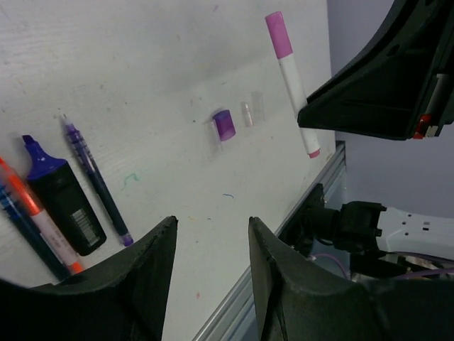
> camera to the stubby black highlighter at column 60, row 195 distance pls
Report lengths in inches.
~7.5 inches
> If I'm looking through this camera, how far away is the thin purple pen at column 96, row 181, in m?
~0.217 meters
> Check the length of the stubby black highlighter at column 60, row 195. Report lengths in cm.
~9.7 centimeters
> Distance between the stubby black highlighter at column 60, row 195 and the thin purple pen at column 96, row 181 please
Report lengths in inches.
~1.2 inches
